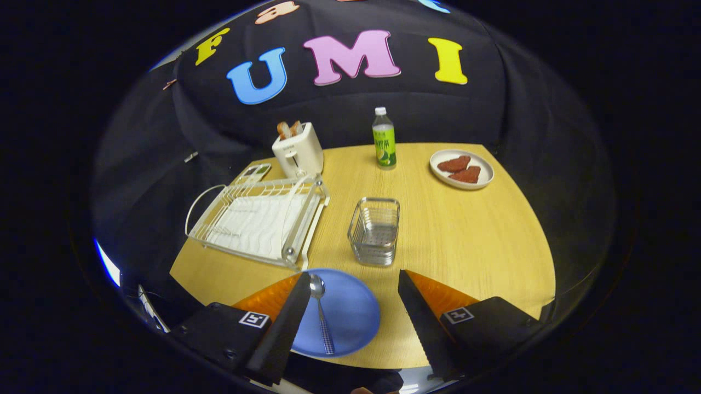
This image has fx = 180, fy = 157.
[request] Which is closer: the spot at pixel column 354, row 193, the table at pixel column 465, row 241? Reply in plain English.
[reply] Comparing the spot at pixel column 354, row 193 and the table at pixel column 465, row 241, the smaller distance from the camera belongs to the table at pixel column 465, row 241.
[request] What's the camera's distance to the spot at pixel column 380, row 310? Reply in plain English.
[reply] The distance from the camera to the spot at pixel column 380, row 310 is 23.9cm.
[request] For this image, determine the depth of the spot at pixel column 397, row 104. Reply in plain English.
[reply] From the look of it, the spot at pixel column 397, row 104 is 60.8cm from the camera.
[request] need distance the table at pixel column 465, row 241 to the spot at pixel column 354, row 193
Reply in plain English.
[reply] The table at pixel column 465, row 241 and the spot at pixel column 354, row 193 are 30.5cm apart.
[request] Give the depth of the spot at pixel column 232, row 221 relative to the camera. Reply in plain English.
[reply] The spot at pixel column 232, row 221 has a depth from the camera of 48.2cm.
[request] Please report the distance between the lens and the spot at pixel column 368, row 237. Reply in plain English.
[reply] The z-distance from the camera to the spot at pixel column 368, row 237 is 35.3cm.
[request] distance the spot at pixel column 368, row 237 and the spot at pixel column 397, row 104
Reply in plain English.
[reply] The vector from the spot at pixel column 368, row 237 to the spot at pixel column 397, row 104 has a length of 61.2cm.
